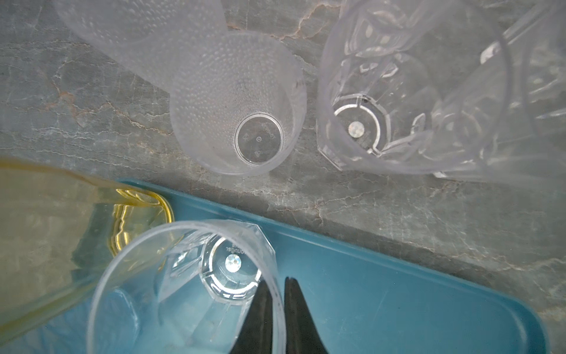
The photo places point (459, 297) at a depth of 15.7 cm.
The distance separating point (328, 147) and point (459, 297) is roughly 15.3 cm.
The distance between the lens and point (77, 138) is 19.5 cm.
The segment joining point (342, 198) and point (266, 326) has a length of 12.7 cm.
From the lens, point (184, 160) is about 18.6 cm away.
